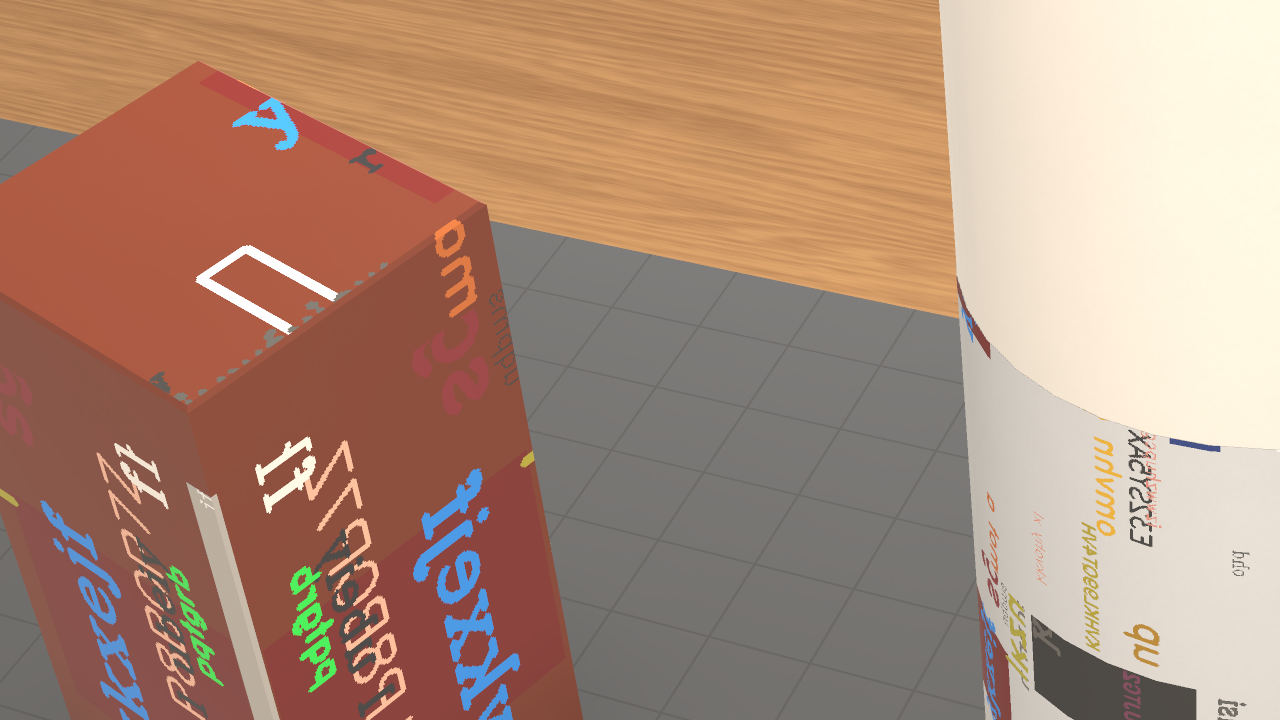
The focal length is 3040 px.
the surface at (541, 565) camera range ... 54.7 centimetres.
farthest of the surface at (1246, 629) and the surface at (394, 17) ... The surface at (394, 17).
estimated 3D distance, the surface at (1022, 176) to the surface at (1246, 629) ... 7.5 centimetres.
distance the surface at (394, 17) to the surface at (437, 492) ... 149.7 centimetres.
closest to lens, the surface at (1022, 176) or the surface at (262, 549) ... The surface at (1022, 176).
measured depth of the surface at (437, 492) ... 51.7 centimetres.
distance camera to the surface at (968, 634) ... 59.4 centimetres.
